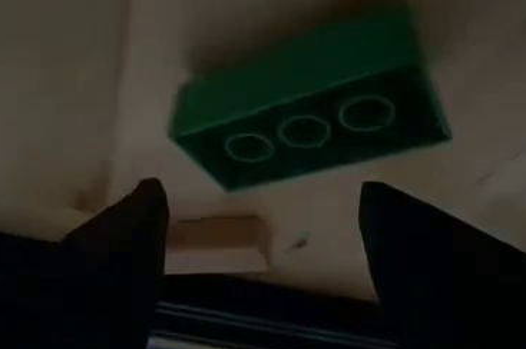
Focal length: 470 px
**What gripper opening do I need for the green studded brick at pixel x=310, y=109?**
~3.6 centimetres

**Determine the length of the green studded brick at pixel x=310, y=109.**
~6.3 centimetres

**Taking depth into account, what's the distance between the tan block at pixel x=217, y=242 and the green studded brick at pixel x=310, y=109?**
~10.7 centimetres

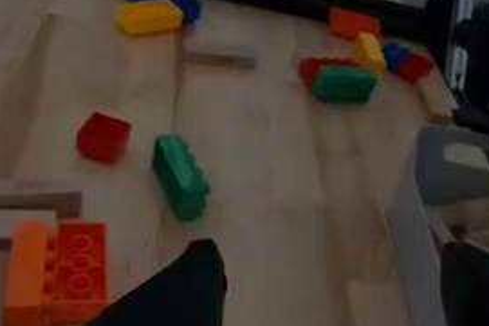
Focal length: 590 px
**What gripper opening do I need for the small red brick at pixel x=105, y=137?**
~3.9 centimetres

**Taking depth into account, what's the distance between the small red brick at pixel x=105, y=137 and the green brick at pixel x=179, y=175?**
~7.2 centimetres

